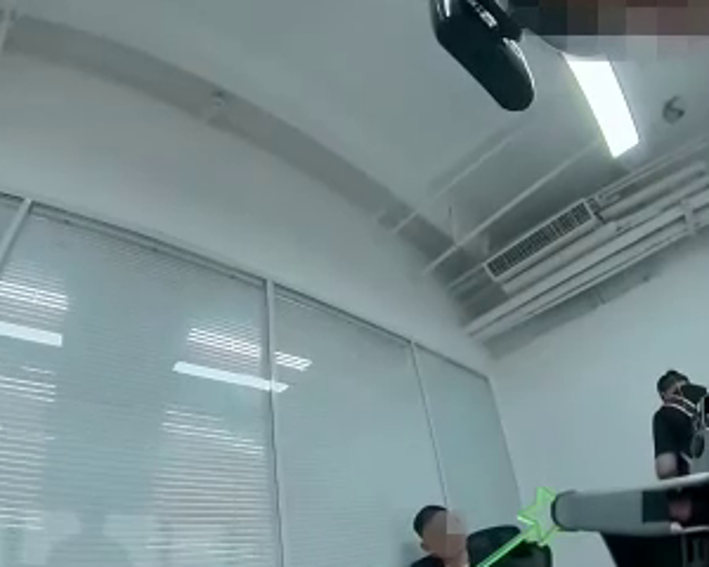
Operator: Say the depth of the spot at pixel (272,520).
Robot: about 38.9 inches
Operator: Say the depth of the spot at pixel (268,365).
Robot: about 55.0 inches
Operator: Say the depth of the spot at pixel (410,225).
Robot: about 117.2 inches
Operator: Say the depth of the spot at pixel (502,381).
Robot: about 109.8 inches
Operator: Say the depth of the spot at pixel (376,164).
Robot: about 98.1 inches
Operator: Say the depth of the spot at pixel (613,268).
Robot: about 92.1 inches
